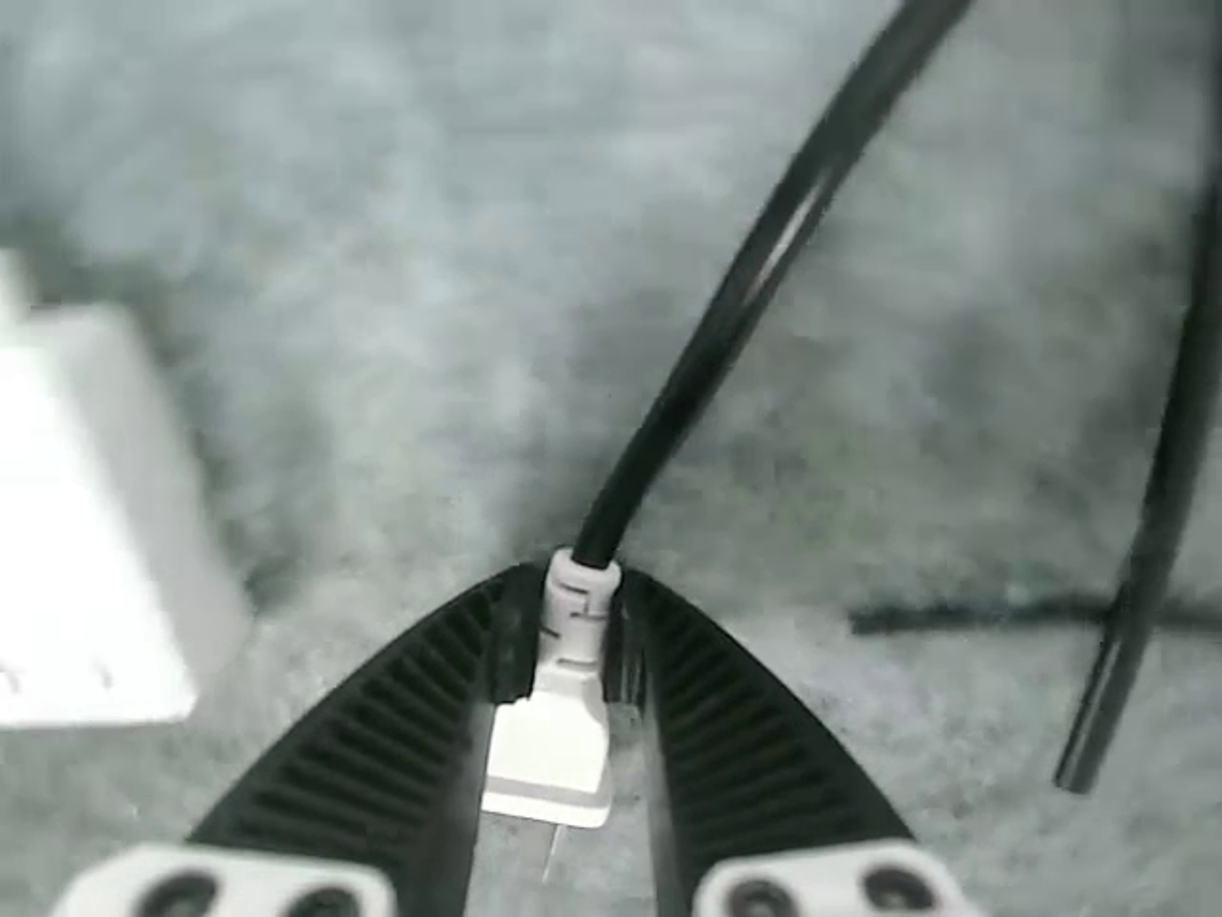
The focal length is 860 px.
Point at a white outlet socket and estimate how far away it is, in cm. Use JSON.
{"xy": [86, 535], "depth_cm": 9.4}
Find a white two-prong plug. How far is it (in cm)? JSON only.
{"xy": [548, 736], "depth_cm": 12.0}
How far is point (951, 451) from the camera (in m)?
0.11
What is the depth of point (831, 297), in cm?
10.1
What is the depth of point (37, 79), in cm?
9.2
